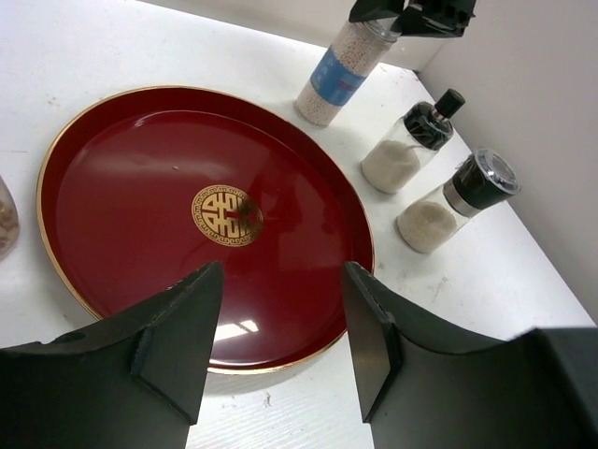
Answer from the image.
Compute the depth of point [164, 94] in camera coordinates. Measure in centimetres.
37.3 centimetres
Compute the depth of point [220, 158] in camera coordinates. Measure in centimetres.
38.2 centimetres
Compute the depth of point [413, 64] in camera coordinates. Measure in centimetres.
80.1 centimetres
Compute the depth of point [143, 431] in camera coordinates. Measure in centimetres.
7.5 centimetres
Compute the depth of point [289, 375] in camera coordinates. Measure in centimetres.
29.3 centimetres
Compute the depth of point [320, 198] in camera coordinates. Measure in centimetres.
41.9 centimetres
